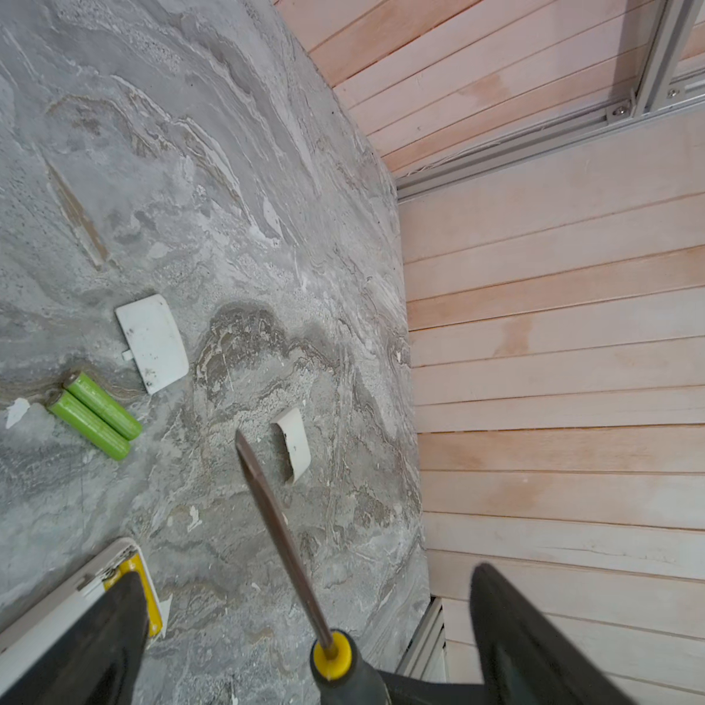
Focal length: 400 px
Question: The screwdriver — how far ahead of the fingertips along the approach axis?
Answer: 14 mm

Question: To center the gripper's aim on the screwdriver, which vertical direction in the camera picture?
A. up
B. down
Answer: B

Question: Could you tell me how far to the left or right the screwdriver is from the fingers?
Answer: right: 15 mm

